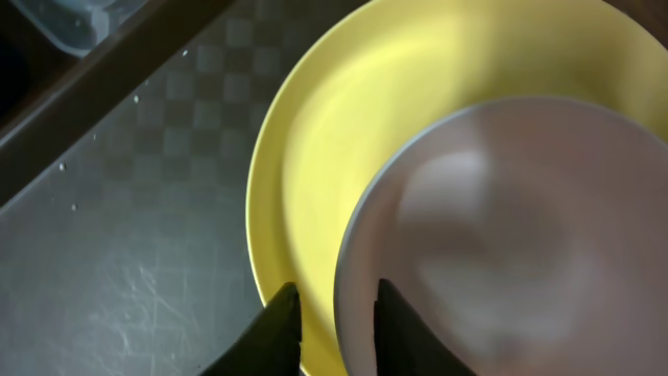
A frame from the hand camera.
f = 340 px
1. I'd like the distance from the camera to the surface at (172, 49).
Looks like 14.8 centimetres.
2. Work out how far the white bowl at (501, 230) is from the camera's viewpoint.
It's 12.5 centimetres away.
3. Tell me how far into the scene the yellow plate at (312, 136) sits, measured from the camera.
Depth: 14.3 centimetres.
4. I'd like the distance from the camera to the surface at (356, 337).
Roughly 9.8 centimetres from the viewpoint.
